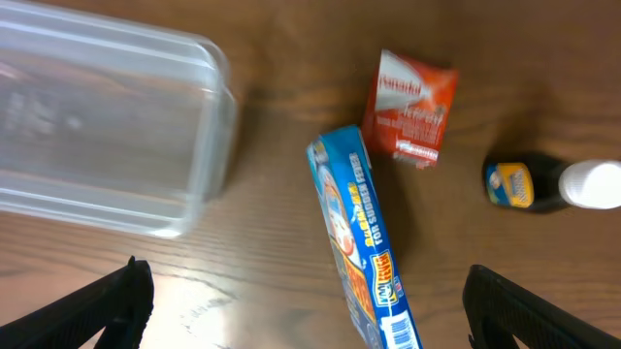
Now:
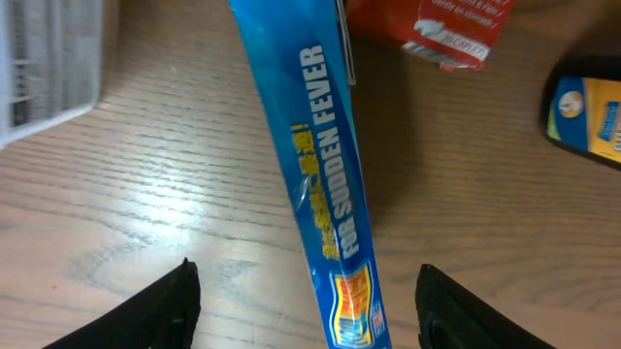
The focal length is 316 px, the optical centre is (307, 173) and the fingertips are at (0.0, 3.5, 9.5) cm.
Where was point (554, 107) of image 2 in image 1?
[488, 184]
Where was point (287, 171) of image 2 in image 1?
[345, 204]
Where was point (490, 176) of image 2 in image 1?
[464, 233]
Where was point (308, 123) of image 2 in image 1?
[354, 182]
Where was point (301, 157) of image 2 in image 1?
[352, 197]
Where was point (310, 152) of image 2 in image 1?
[357, 194]
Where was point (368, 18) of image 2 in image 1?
[372, 143]
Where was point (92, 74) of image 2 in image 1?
[219, 182]
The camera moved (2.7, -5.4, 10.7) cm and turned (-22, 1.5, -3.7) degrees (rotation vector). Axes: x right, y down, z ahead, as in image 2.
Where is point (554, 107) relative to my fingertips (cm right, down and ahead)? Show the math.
Same point in image 1: (488, 184)
Lens distortion: small
Without the rotation = (488, 184) rotated by (22, -1.5, 3.7) degrees = (490, 71)
Disparity in x = 490 − 554 = -64 px
Pixels from centre = 490 − 307 = 183 px
Depth = (focal length × move right − pixels from centre × move ahead) ÷ disparity = (316 × 2.7 − 183 × 10.7) ÷ (-64) = (853.2 − 1958.1) ÷ (-64) = -1104.9 ÷ (-64) = 17.3 cm
Right of the camera ≈ 13.7 cm
Down from the camera ≈ -3.7 cm
From the fingertips = (right, down, depth) − fingertips = (13.7, -3.7, 17.3) − (0.0, 3.5, 9.5) = (13.7, -7.2, 7.8) cm
Between the fingers? no
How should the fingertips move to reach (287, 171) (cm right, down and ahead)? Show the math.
Same point in image 1: (345, 204)
Lens distortion: small
Without the rotation = (345, 204) rotated by (22, -1.5, 3.7) degrees = (340, 82)
Disparity in y = 82 − 171 = -89 px
Pixels from centre = 82 − 173 = -91 px
Depth = (focal length × move down − pixels from centre × move ahead) ÷ disparity = (316 × (-5.4) − (-91) × 10.7) ÷ (-89) = (-1706.4 − (-973.7)) ÷ (-89) = -732.7 ÷ (-89) = 8.2 cm
Right of the camera = (x − centre x) × depth ÷ focal length = (287 − 307) × 8.2 ÷ 316 = -0.5 cm
Down from the camera = (y − centre y) × depth ÷ focal length = (171 − 173) × 8.2 ÷ 316 = -0.1 cm
From the fingertips = (right, down, depth) − fingertips = (-0.5, -0.1, 8.2) − (0.0, 3.5, 9.5) = (-0.5, -3.6, -1.3) cm
Between the fingers? no
